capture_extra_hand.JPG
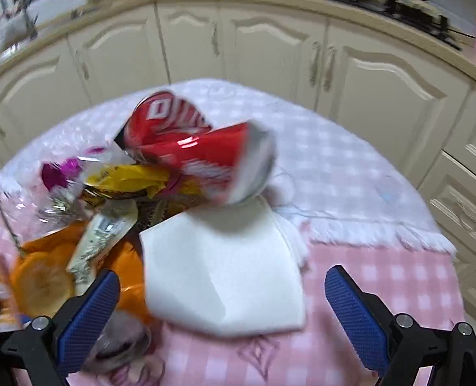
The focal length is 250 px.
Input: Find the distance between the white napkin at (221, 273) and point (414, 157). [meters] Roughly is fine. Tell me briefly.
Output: Best guess: 0.71 m.
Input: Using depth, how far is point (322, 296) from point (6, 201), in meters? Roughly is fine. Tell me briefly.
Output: 0.34 m
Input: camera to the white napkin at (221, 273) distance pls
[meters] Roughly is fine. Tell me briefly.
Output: Roughly 0.13 m.
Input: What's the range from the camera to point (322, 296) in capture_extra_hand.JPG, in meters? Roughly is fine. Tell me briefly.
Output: Roughly 0.15 m from the viewpoint.
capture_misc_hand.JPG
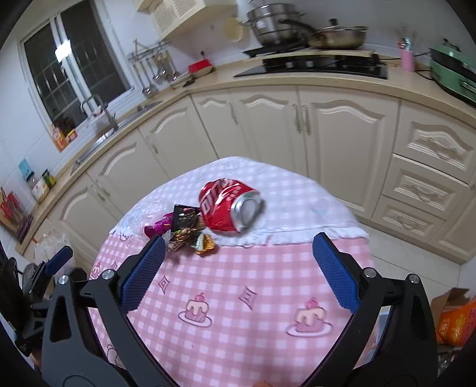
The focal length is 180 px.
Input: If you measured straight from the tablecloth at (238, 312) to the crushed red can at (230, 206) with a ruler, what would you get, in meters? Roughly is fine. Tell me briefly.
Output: About 0.15 m apart.
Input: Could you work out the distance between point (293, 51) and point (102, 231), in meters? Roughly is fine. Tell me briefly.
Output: Roughly 1.52 m.
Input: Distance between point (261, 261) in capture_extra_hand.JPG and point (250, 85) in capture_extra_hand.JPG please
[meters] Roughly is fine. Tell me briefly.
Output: Just about 0.86 m.
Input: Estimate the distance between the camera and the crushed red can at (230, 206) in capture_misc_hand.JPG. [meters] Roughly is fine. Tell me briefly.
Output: Roughly 0.27 m from the viewpoint.
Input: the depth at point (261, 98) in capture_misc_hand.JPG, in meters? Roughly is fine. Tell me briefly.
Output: Roughly 0.79 m.
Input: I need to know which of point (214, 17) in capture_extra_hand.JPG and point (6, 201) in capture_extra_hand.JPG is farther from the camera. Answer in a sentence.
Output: Point (214, 17) in capture_extra_hand.JPG is the farther one.
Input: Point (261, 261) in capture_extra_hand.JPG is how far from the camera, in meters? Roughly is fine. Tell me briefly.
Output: About 0.14 m from the camera.
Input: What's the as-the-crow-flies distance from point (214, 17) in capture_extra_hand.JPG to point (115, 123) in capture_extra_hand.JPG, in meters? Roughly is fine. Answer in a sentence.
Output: The distance is about 0.73 m.
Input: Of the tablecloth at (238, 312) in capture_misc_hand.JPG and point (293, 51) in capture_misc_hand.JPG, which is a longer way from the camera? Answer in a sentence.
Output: It's point (293, 51) in capture_misc_hand.JPG.
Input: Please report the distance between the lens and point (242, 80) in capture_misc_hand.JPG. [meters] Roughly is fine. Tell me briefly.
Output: Approximately 0.78 m.
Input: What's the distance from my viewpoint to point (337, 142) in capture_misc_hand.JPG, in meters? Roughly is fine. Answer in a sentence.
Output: It's roughly 0.68 m from the lens.
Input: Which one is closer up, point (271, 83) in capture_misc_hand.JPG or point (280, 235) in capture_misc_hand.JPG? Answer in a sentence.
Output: Point (280, 235) in capture_misc_hand.JPG is nearer the lens.
